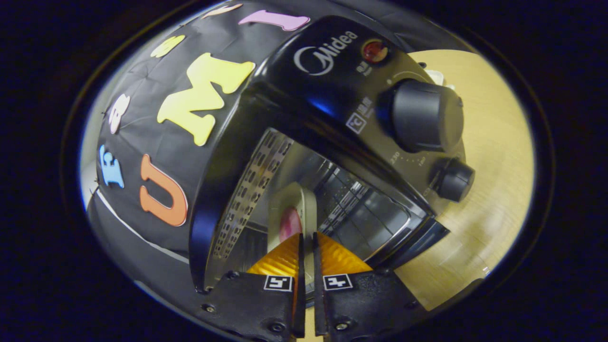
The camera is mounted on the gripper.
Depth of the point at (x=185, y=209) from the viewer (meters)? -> Around 0.465 m.
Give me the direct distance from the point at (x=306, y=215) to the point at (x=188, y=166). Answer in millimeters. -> Around 506 mm.
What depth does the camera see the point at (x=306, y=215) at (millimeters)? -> Around 141 mm.
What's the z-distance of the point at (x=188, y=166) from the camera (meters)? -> Around 0.423 m.
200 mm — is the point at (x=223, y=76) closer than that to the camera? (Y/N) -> N.
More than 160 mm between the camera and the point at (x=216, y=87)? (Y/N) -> Y.
